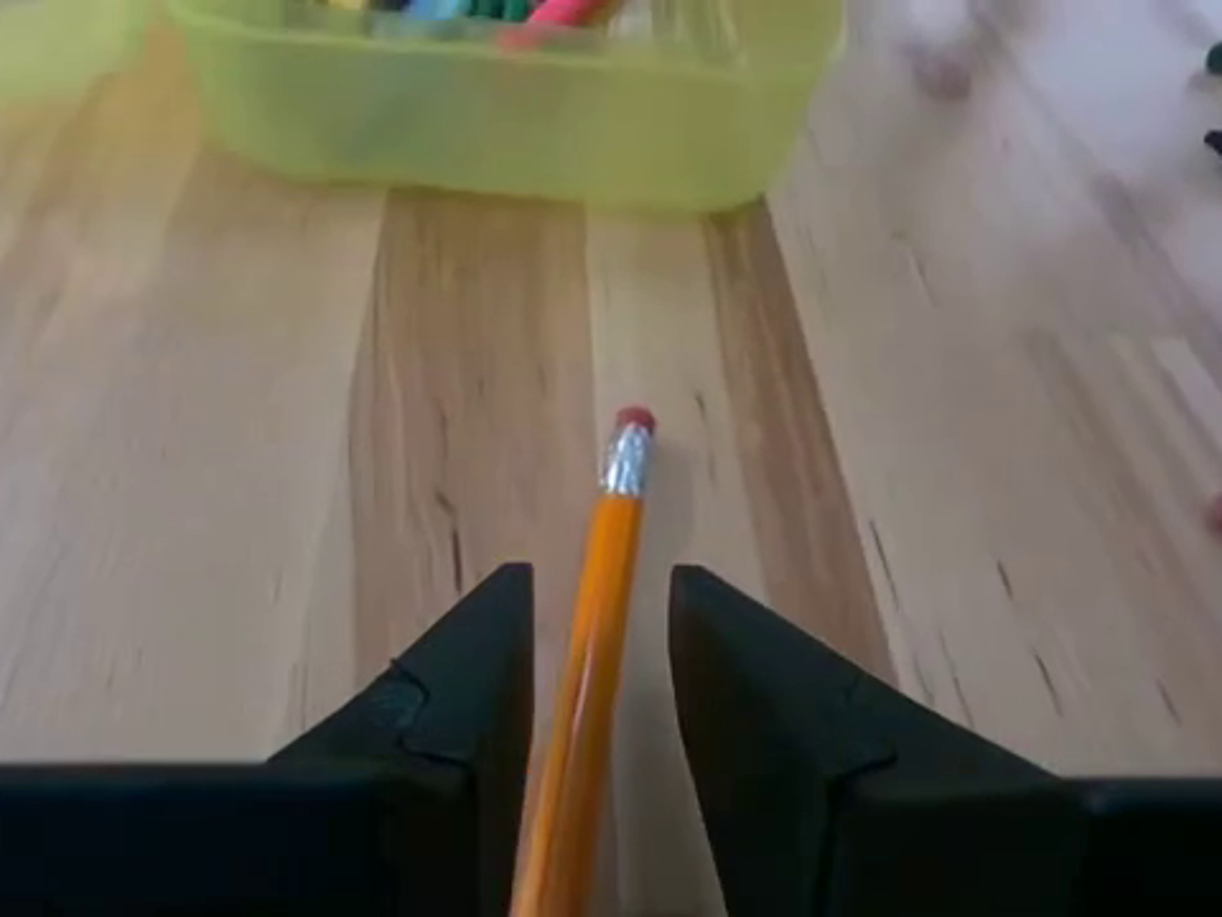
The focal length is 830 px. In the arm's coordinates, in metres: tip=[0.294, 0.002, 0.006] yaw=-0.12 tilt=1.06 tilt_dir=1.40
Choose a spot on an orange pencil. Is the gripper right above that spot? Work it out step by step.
Orange pencil: at (589, 599)
Going straight down, the gripper lands at: (603, 647)
Offset right in the image ~ -0.002 m
Offset up in the image ~ 0.008 m
Image right, in the arm's axes = (cos(yaw), sin(yaw)) = (cos(-0.12), sin(-0.12)) = (0.993, -0.120)
Image up, in the arm's axes = (-sin(yaw), cos(yaw)) = (0.120, 0.993)
Move = offset right * image right + offset up * image up = -0.002 * (0.993, -0.120) + 0.008 * (0.120, 0.993) = (-0.001, 0.008) m
Goal = tip + move = (0.294, 0.002) + (-0.001, 0.008) = (0.293, 0.010) m
Distance to move = sqrt((-0.001)**2 + 0.008**2) = 0.008 m
Lined up (within 0.02 m)? 0.008 < 0.02, so yes
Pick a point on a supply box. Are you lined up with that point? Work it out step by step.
Supply box: at (507, 115)
Going straight down, the gripper lands at: (603, 647)
Offset right in the image ~ -0.017 m
Offset up in the image ~ 0.104 m
Image right, in the arm's axes = (cos(yaw), sin(yaw)) = (cos(-0.12), sin(-0.12)) = (0.993, -0.120)
Image up, in the arm's axes = (-sin(yaw), cos(yaw)) = (0.120, 0.993)
Move = offset right * image right + offset up * image up = -0.017 * (0.993, -0.120) + 0.104 * (0.120, 0.993) = (-0.004, 0.105) m
Goal = tip + move = (0.294, 0.002) + (-0.004, 0.105) = (0.290, 0.107) m
Distance to move = sqrt((-0.004)**2 + 0.105**2) = 0.105 m
Lined up (within 0.02 m)? 0.105 >= 0.02, so no
